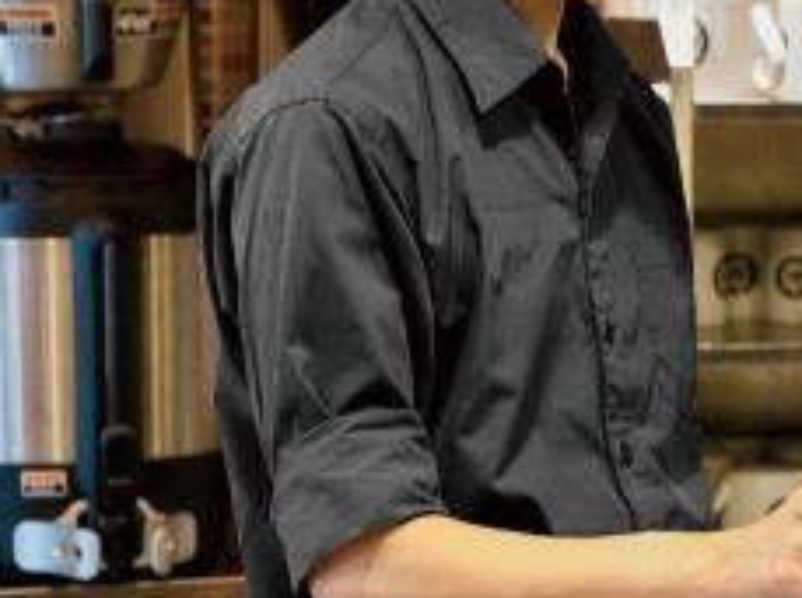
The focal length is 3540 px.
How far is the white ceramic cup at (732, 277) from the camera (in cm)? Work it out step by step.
Edges: (728, 226), (728, 328)
Real size ≈ 12.2 cm
Size in the image = 328 - 226 = 102 px
Distance = focal length * real size / size in the image = 3540 * 12.2 / 102 = 423.4 cm
